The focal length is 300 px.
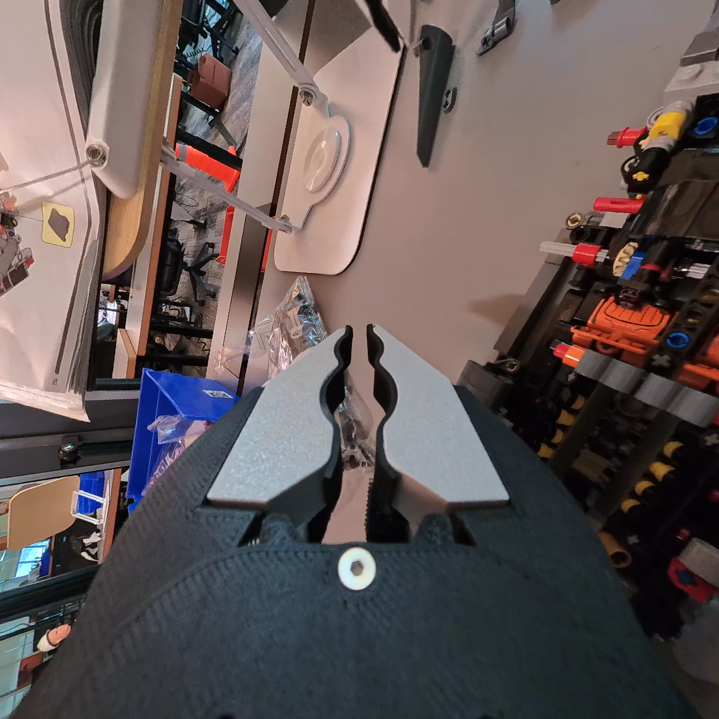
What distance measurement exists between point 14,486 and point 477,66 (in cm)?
692.2

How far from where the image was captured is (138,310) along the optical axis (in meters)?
1.484

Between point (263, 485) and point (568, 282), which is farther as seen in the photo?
point (568, 282)

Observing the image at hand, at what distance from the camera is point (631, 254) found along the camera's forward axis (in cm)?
11.1

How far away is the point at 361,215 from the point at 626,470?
249 millimetres

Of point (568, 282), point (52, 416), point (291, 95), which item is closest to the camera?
point (568, 282)

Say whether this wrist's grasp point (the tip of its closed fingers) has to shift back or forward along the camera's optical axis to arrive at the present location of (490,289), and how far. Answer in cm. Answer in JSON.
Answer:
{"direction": "forward", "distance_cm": 2.8}

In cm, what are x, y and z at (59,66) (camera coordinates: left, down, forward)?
(15.8, -15.5, 15.9)

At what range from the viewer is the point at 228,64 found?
133.59 inches

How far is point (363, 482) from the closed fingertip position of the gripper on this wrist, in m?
0.145

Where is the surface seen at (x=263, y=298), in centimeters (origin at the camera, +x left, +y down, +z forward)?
(13.1, -8.3, 41.1)

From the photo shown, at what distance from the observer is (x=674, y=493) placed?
9.7cm

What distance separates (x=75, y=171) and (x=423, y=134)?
224 mm

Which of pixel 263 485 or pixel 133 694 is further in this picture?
pixel 263 485

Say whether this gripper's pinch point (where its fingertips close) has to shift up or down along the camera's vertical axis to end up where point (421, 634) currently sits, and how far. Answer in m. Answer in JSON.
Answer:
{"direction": "down", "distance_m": 0.054}

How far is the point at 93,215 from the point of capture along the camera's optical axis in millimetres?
193

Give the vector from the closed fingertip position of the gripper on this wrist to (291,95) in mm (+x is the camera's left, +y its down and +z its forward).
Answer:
(90, -335, 249)

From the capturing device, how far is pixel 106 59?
165 mm

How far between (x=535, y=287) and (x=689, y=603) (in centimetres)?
12.6

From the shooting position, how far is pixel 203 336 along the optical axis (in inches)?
73.56

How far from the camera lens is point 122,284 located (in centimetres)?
258.3

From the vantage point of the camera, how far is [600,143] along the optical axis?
145mm

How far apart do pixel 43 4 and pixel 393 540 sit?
0.338 m

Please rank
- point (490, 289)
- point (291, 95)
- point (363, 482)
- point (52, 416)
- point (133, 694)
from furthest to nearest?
point (52, 416) > point (291, 95) > point (363, 482) > point (490, 289) > point (133, 694)

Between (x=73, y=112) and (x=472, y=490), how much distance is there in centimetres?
26.8

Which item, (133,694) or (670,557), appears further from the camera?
(670,557)

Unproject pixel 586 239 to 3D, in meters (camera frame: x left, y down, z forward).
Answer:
(-0.098, -0.052, 0.130)
